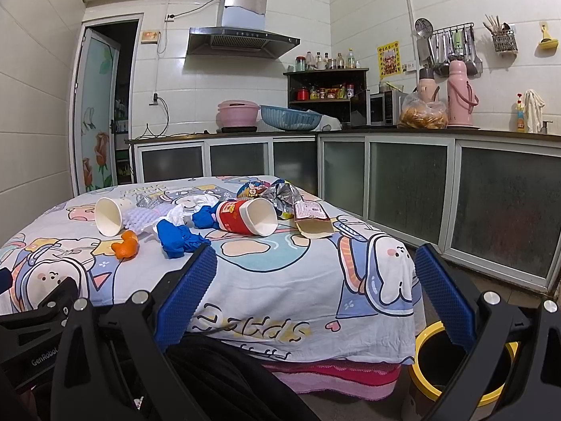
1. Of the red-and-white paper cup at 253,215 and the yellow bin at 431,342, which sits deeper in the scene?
the yellow bin
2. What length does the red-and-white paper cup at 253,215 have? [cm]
about 10.7 centimeters
